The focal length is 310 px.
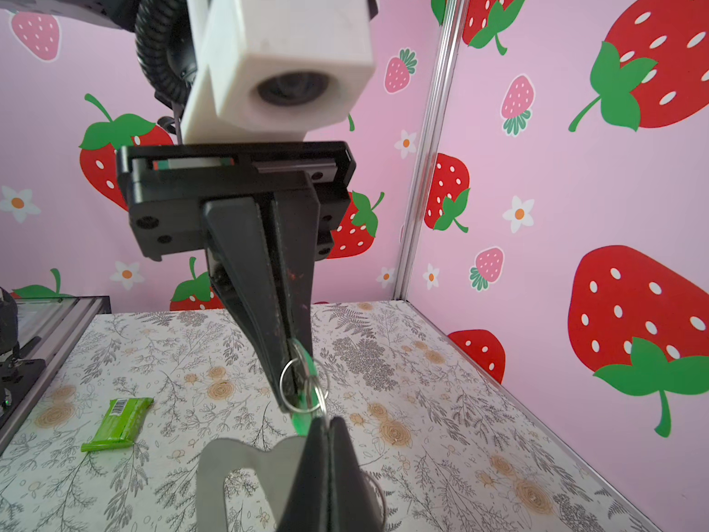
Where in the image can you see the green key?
[305, 420]

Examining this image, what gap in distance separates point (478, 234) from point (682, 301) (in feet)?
1.054

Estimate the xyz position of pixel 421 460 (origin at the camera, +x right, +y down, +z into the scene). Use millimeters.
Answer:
(85, 239, 415)

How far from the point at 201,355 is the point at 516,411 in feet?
1.766

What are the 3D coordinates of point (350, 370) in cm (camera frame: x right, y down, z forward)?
(-1.0, 17.5, 55.8)

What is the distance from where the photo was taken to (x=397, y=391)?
0.527 metres

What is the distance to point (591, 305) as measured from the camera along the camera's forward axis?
48.8 cm

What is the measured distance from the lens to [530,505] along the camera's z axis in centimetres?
38.9

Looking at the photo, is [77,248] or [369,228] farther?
[369,228]

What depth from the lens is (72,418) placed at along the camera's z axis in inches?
14.60

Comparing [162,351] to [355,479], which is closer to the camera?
[355,479]

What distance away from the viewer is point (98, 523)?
28.1 centimetres

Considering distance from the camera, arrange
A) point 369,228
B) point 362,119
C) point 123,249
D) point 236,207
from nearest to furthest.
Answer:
point 236,207
point 123,249
point 362,119
point 369,228

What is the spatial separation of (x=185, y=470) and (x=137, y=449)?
0.225 ft

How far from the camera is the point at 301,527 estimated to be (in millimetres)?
59

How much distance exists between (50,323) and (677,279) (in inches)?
37.83

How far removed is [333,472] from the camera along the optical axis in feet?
0.234

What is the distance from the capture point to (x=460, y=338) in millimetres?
720
